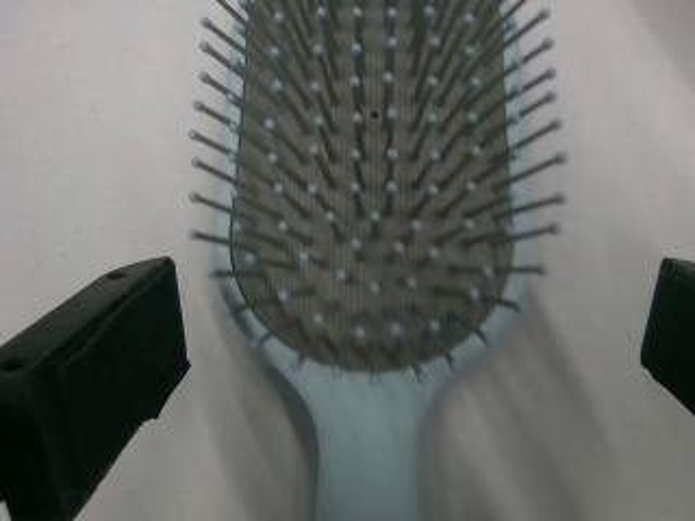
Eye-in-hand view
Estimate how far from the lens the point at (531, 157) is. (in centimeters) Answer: I'd say 12.3 centimeters.
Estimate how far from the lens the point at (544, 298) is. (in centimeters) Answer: I'd say 11.6 centimeters.
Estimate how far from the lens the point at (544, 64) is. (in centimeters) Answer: I'd say 12.8 centimeters.
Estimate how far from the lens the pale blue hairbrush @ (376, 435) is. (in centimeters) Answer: I'd say 9.4 centimeters.
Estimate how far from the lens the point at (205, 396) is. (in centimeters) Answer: I'd say 11.5 centimeters.
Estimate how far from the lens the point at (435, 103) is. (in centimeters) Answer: I'd say 9.1 centimeters.
